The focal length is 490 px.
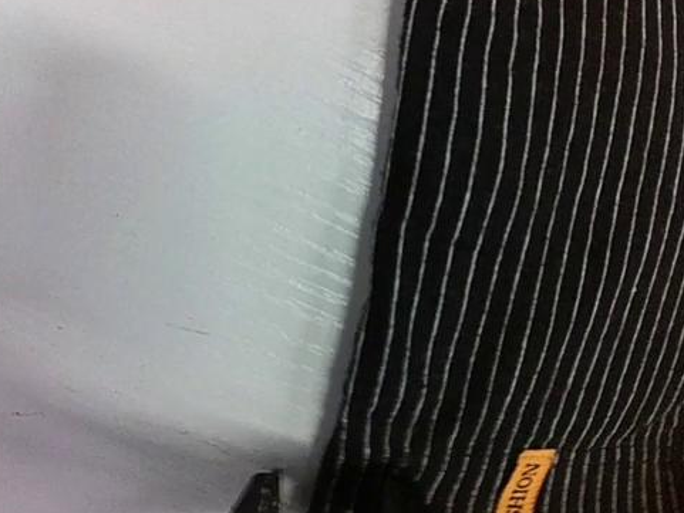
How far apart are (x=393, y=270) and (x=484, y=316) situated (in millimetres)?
20

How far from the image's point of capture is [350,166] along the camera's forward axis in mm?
82

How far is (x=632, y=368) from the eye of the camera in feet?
0.30

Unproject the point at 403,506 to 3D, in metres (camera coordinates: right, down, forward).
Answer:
(0.011, 0.044, 0.077)

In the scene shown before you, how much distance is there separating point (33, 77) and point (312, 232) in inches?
2.30

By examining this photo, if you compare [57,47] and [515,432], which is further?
[515,432]

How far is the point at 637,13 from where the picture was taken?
0.08 meters

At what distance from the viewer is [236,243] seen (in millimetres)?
82

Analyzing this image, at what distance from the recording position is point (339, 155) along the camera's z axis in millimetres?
81

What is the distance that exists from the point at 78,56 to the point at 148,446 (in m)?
0.08

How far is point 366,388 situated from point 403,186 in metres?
0.04

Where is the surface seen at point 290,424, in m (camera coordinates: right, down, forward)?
(-0.010, 0.033, 0.092)

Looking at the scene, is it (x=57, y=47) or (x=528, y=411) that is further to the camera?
(x=528, y=411)

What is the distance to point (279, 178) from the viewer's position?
3.18 inches

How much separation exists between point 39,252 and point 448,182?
75 millimetres

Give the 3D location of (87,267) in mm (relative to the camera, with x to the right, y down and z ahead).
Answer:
(-46, 2, 79)

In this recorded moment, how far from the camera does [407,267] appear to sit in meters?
0.09

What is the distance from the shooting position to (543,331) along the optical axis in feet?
0.29

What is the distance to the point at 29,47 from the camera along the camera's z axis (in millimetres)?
69
